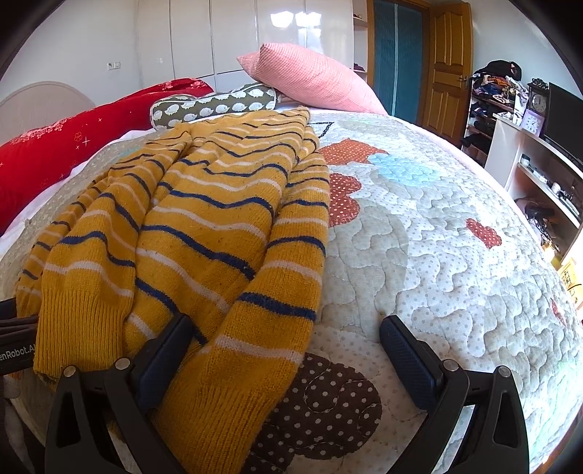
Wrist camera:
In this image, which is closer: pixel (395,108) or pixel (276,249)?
pixel (276,249)
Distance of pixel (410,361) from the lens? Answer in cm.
7.2 cm
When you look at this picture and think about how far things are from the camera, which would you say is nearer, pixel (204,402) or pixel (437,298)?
pixel (204,402)
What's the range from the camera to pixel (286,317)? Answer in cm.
8.9 cm
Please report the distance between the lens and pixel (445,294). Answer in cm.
10.7 cm
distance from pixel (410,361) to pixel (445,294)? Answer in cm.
6.0 cm
